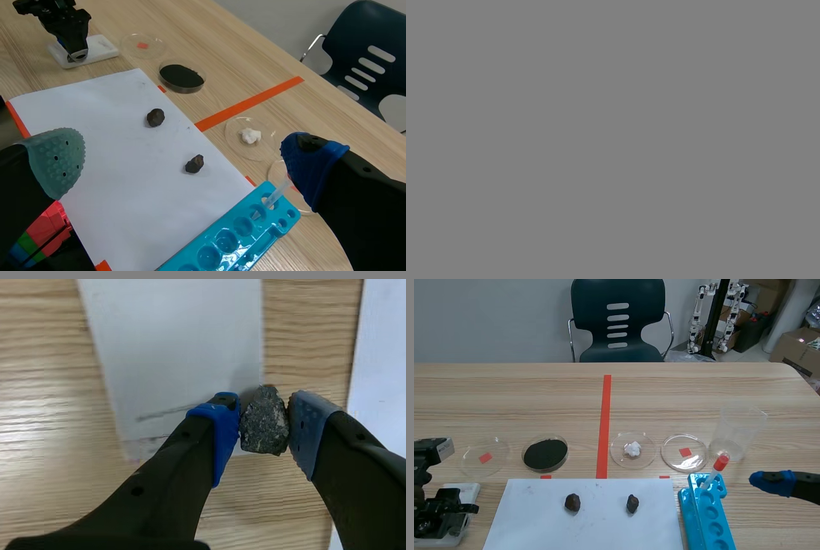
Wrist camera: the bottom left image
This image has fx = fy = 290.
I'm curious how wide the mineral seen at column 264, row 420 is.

2.1 cm.

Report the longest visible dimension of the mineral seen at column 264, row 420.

3.1 cm.

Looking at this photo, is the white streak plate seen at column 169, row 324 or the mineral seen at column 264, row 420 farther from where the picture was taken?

The mineral.

